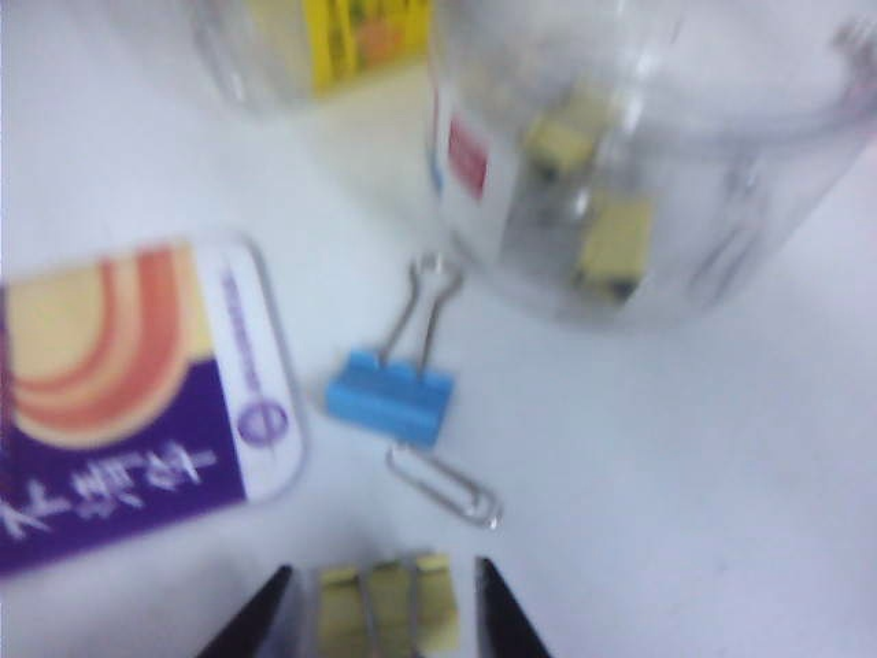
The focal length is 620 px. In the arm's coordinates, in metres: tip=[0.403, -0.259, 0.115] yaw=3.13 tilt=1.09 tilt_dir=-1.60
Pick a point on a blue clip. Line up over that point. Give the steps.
Blue clip: at (398, 398)
Spot straight below the gripper: (394, 614)
Offset right in the image ~ -0.002 m
Offset up in the image ~ 0.041 m
Image right, in the arm's axes = (cos(yaw), sin(yaw)) = (cos(3.13), sin(3.13)) = (-1.000, 0.012)
Image up, in the arm's axes = (-sin(yaw), cos(yaw)) = (-0.012, -1.000)
Move = offset right * image right + offset up * image up = -0.002 * (-1.000, 0.012) + 0.041 * (-0.012, -1.000) = (0.002, -0.041) m
Target = tip + move = (0.403, -0.259) + (0.002, -0.041) = (0.405, -0.300) m
Length of the move = sqrt(0.002**2 + (-0.041)**2) = 0.041 m
Lined up to begin with (within 0.02 m)? 0.041 >= 0.02, so no
